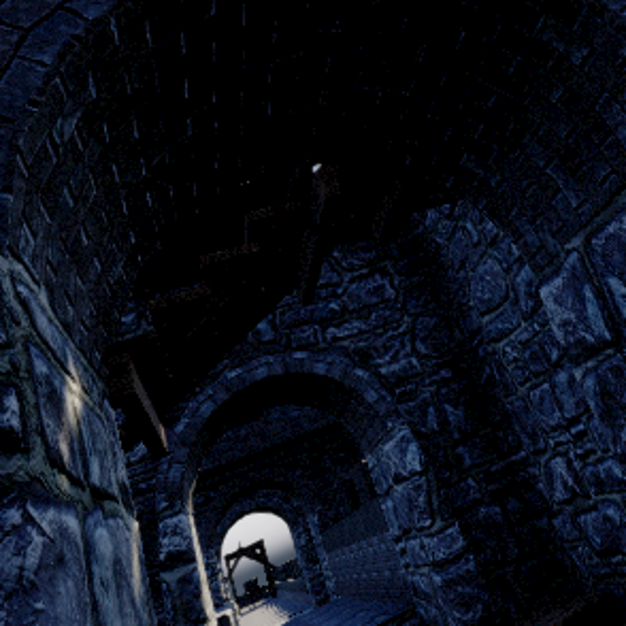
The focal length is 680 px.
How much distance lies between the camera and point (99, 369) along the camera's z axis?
12.8 feet

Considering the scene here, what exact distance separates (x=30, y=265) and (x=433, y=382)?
860cm

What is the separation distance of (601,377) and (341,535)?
13932 millimetres

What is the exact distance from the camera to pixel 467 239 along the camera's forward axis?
9.45 metres

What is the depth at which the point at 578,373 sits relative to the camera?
15.0 ft

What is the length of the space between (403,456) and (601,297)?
20.9 feet

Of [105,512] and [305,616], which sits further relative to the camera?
[305,616]

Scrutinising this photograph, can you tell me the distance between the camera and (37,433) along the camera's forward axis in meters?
2.16

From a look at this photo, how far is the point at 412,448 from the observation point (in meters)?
10.0

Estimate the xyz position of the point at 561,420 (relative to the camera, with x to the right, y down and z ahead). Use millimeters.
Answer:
(3096, 1290, 8383)

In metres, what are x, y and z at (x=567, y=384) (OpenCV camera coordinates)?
(3.04, 0.82, 7.95)

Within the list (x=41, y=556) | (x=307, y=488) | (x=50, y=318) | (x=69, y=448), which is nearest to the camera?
(x=41, y=556)

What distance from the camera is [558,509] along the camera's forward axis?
9.22 meters

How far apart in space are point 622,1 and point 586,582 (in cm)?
816

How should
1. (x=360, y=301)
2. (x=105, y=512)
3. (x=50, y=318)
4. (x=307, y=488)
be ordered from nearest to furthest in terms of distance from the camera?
(x=50, y=318) < (x=105, y=512) < (x=360, y=301) < (x=307, y=488)

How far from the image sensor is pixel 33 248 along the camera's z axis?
263cm

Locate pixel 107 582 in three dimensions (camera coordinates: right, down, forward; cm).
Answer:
(-66, 88, 275)

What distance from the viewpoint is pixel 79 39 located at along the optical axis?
8.38ft

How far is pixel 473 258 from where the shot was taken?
9438 millimetres

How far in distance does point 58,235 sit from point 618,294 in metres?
2.93

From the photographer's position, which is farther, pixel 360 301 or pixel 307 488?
pixel 307 488

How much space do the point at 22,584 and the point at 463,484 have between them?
893cm

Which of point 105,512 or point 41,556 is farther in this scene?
point 105,512
